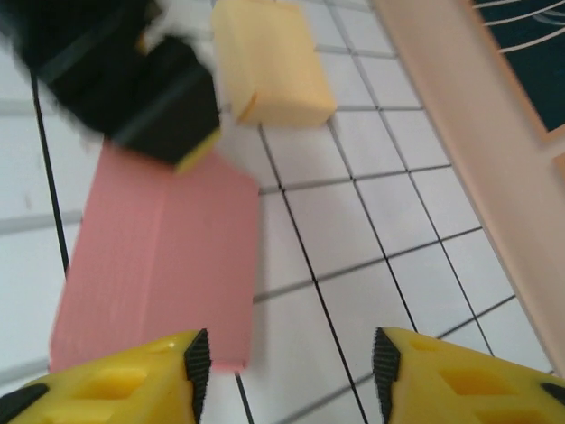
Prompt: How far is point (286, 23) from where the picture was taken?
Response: 41.5 cm

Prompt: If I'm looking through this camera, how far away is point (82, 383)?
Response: 6.4 cm

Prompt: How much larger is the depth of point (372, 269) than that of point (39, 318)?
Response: 14.5 cm

